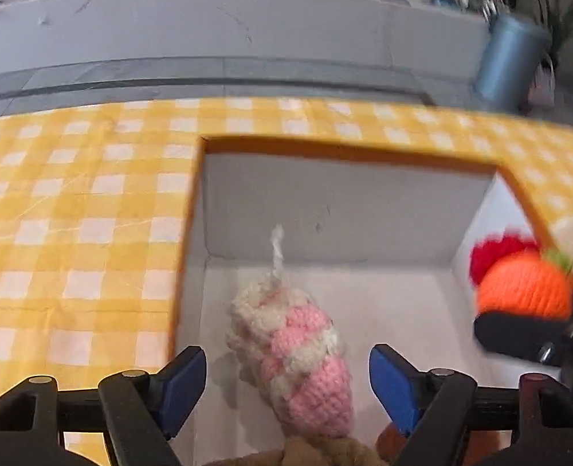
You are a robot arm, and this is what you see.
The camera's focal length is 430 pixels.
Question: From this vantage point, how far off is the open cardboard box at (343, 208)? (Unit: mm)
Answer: The depth is 300 millimetres.

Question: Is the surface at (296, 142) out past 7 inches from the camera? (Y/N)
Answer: Y

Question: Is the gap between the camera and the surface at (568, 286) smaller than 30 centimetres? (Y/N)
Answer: Y

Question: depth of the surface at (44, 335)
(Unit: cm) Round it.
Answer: Maybe 27 centimetres.

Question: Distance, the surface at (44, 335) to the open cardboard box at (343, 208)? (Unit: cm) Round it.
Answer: ~23 centimetres

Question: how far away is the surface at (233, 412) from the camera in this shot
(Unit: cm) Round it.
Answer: Approximately 25 centimetres.

